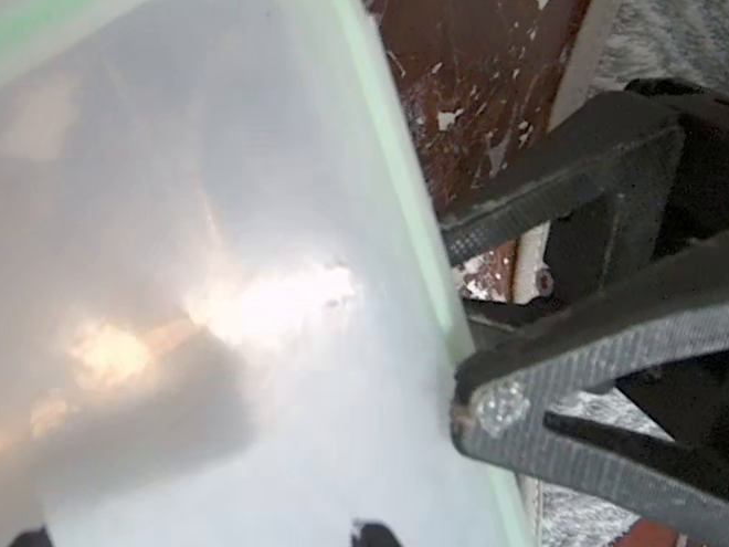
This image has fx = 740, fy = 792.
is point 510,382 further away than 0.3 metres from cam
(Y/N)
N.

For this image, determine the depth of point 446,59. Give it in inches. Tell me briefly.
The range from the camera to point 446,59 is 8.5 inches.

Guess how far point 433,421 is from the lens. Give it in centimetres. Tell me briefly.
Point 433,421 appears at a camera distance of 14.6 centimetres.

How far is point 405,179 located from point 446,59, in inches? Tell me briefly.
The Euclidean distance from point 405,179 to point 446,59 measures 4.1 inches.

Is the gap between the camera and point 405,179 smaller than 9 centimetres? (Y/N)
N.

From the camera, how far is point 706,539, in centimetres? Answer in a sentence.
Relative to the camera, point 706,539 sits at a depth of 15.8 centimetres.

